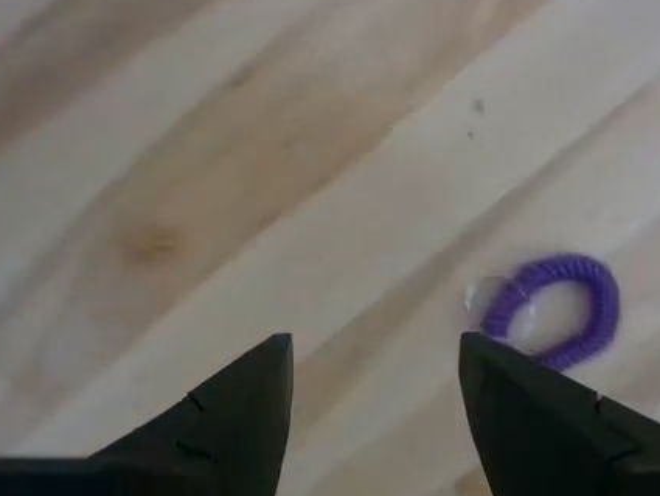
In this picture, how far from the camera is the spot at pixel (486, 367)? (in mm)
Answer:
91 mm.
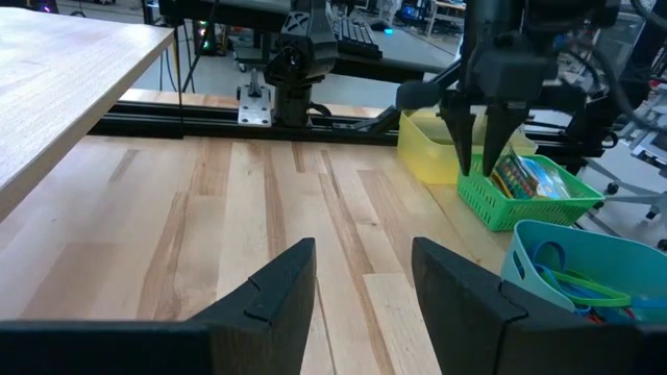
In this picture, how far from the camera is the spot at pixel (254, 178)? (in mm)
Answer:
429 mm.
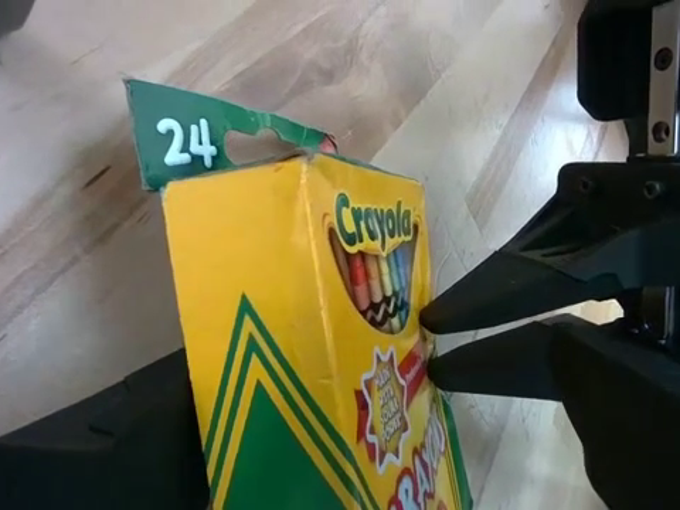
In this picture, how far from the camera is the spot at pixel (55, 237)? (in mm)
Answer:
82 mm.
